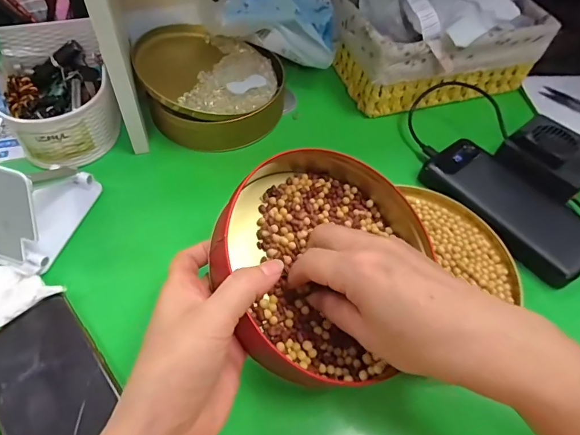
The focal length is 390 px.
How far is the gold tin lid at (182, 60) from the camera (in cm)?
46.5
